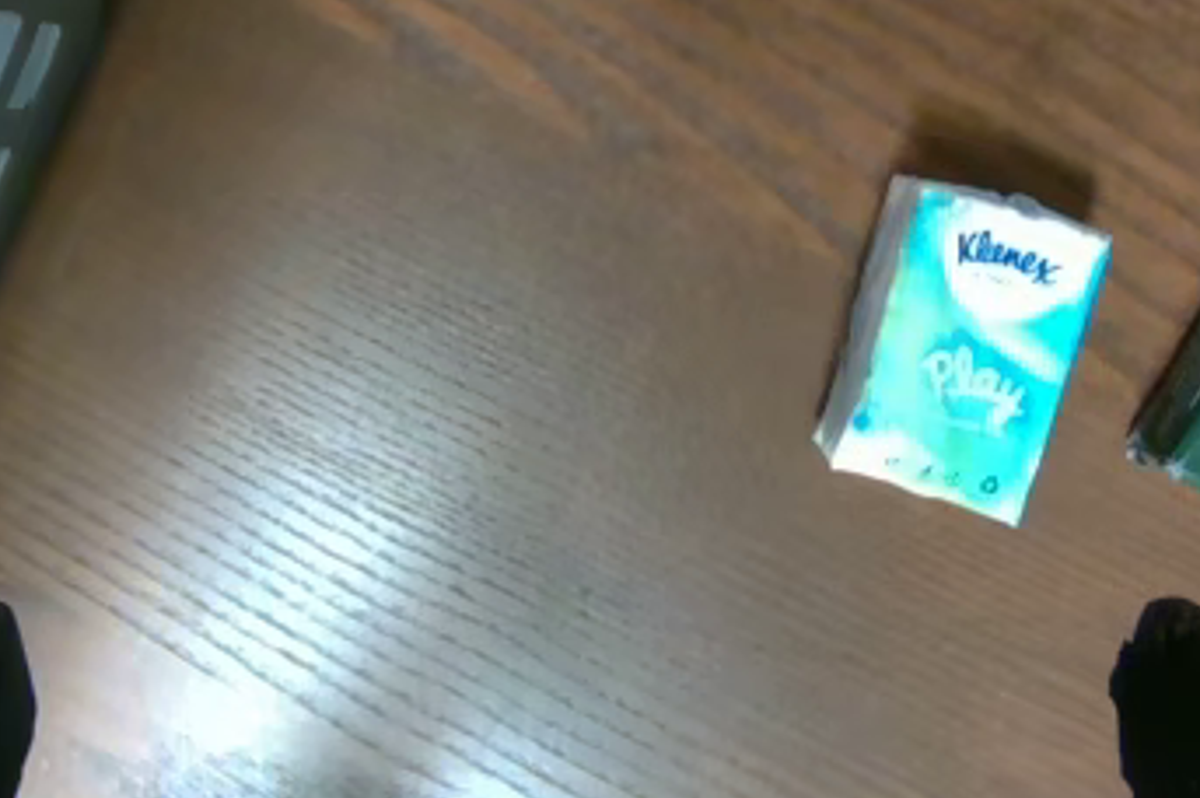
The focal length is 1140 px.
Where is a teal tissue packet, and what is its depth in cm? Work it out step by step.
Pixel: (984, 267)
Opposite edges: (916, 492), (1006, 197)
Size in the image = √((1006 - 916)² + (492 - 197)²) = 308 px
Real size ≈ 7.5 cm
Depth = focal length · real size / size in the image = 1140 · 7.5 / 308 = 27.8 cm
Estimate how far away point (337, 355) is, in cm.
31.4
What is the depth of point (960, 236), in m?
0.27
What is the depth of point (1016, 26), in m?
0.30
